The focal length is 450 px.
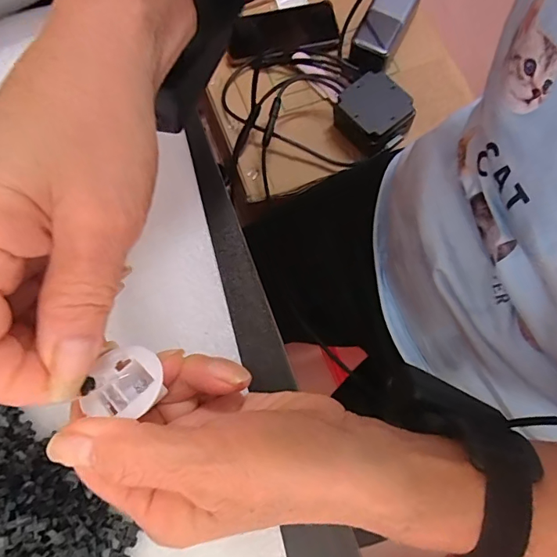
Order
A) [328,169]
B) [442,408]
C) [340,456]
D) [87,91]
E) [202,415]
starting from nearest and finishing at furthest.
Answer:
[87,91] < [340,456] < [202,415] < [442,408] < [328,169]

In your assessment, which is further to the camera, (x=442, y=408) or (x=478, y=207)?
(x=478, y=207)

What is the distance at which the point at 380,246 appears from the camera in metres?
0.42

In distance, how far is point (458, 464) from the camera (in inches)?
7.68

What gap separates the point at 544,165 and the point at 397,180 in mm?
171

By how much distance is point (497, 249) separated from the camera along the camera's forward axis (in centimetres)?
28.3

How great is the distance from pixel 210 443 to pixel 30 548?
12.8 cm

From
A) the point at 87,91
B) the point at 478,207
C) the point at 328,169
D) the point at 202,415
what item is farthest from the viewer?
the point at 328,169

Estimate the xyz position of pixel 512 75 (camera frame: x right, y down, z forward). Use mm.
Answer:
(123, -107, 235)

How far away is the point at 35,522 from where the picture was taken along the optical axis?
8.60 inches

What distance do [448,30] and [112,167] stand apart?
4.438 ft

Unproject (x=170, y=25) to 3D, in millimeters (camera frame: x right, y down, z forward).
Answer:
(-41, -96, 175)

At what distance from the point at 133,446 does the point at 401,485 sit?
0.348ft

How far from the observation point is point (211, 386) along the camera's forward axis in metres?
0.20

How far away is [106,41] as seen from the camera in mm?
152

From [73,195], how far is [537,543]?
0.22 meters

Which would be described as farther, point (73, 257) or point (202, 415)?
point (202, 415)

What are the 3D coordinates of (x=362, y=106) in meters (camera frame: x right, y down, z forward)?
(0.104, -0.211, 0.556)

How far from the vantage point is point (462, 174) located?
0.32 metres

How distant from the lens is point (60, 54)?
149 mm

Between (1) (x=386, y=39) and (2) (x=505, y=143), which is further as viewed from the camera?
(1) (x=386, y=39)

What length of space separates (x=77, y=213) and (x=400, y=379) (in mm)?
201

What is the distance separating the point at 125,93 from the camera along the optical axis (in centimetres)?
15.4
